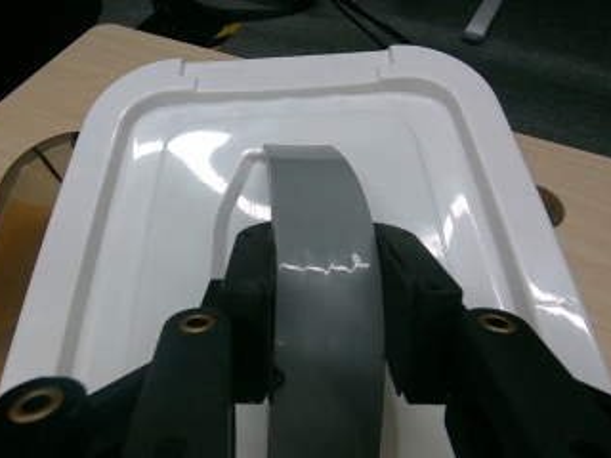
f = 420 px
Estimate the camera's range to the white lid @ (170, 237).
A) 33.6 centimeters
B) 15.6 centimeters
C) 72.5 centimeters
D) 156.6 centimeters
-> B
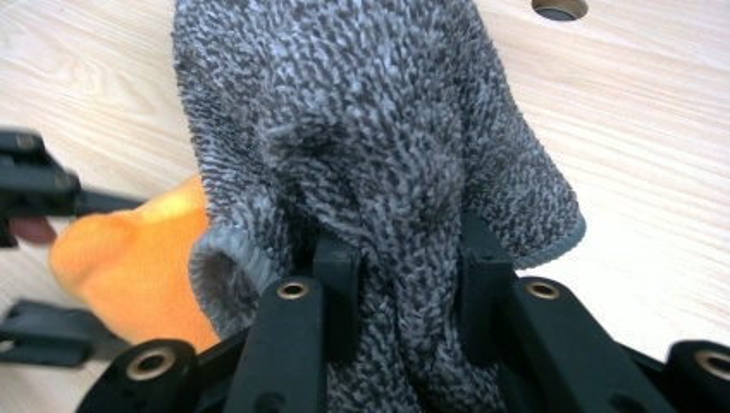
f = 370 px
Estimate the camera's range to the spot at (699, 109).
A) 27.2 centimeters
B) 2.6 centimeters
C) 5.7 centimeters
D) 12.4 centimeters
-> A
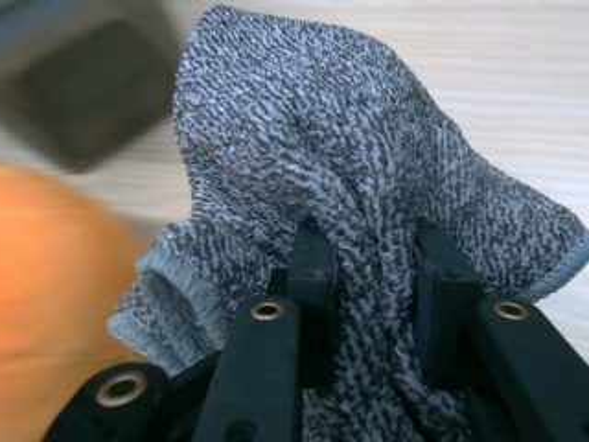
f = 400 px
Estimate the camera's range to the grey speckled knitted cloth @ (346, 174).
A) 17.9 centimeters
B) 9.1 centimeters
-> B
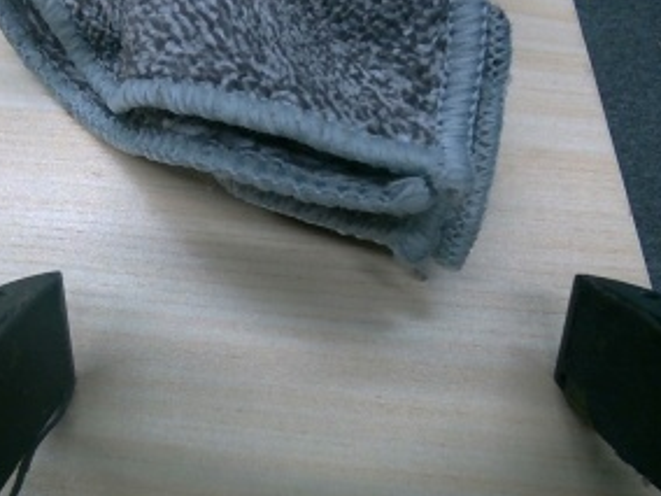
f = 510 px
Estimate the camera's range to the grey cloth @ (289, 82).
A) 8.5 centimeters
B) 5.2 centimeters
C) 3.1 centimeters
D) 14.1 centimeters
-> A
